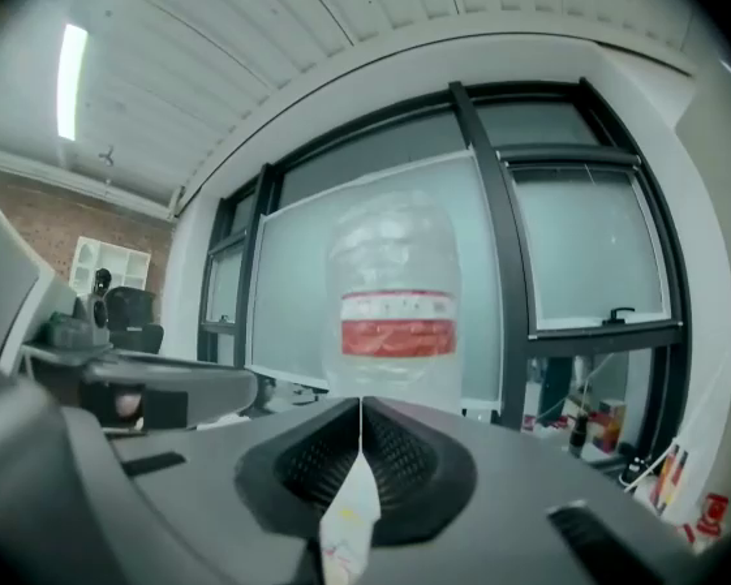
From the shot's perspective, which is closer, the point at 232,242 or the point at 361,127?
the point at 361,127

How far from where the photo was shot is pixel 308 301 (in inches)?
44.80

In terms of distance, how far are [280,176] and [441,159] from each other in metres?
1.464

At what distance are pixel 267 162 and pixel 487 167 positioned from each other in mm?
1788

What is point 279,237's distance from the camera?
135.9cm

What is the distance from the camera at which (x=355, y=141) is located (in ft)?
4.291

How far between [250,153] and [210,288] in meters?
1.414

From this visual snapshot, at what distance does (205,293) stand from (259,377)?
1190mm

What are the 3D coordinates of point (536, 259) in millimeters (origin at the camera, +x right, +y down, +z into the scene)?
(682, -136, 650)

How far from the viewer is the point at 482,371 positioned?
69.5 centimetres

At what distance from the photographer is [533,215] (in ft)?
2.196

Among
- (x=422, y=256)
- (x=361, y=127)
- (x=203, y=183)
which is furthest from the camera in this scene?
(x=203, y=183)

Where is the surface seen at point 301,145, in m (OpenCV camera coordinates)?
(-0.519, -1.233, 1.393)

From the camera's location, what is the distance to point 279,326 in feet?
4.003

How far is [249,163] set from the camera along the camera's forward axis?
1520 millimetres

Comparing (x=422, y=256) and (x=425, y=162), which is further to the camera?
(x=425, y=162)

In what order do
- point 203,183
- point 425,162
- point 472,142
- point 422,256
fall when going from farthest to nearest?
1. point 203,183
2. point 425,162
3. point 472,142
4. point 422,256

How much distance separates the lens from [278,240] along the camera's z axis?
1.363 m

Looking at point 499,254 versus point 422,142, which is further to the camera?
point 422,142

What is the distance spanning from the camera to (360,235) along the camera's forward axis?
304 millimetres

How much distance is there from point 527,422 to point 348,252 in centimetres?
89.9

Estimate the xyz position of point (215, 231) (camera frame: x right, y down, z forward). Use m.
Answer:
(-1.723, -0.728, 1.904)

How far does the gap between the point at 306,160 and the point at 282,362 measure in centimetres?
163.2
